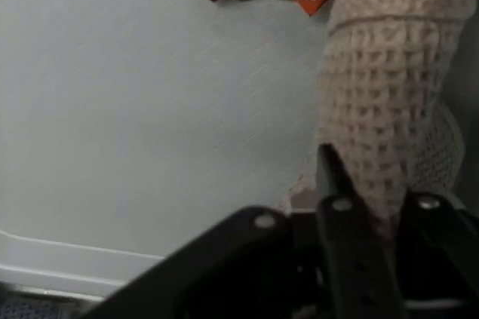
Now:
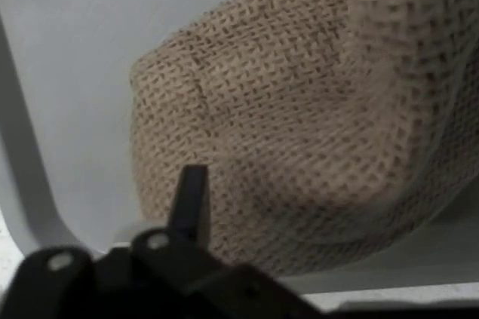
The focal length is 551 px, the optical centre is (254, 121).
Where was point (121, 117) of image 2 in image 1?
[32, 107]
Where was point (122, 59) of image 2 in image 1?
[42, 54]
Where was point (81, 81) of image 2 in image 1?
[1, 65]
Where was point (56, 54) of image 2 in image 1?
out of view
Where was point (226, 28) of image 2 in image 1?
moved
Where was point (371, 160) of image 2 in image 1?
moved
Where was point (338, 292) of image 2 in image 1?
hidden
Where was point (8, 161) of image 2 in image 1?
out of view
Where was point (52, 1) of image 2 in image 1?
out of view
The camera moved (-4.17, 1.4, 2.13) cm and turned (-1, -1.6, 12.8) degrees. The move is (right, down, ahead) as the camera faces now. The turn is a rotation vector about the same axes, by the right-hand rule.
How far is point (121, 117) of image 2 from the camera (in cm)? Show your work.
Same point in image 1: (32, 107)
Lens distortion: small
With the camera's turn undone = (32, 107) rotated by (1, 1.6, -12.8) degrees = (51, 145)
Shift in x = 51 − 121 = -70 px
Pixels from centre = 51 − 254 = -203 px
Depth = (focal length × move right − pixels from centre × move ahead) ÷ shift = (551 × (-4.17) − (-203) × 2.13) ÷ (-70) = (-2297.67 − (-432.39)) ÷ (-70) = -1865.28 ÷ (-70) = 26.6 cm
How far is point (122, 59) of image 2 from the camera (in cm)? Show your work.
Same point in image 1: (42, 54)
Lens distortion: small
With the camera's turn undone = (42, 54) rotated by (1, 1.6, -12.8) degrees = (49, 92)
Shift in x = 49 − 122 = -73 px
Pixels from centre = 49 − 254 = -205 px
Depth = (focal length × move right − pixels from centre × move ahead) ÷ shift = (551 × (-4.17) − (-205) × 2.13) ÷ (-73) = (-2297.67 − (-436.65)) ÷ (-73) = -1861.02 ÷ (-73) = 25.5 cm
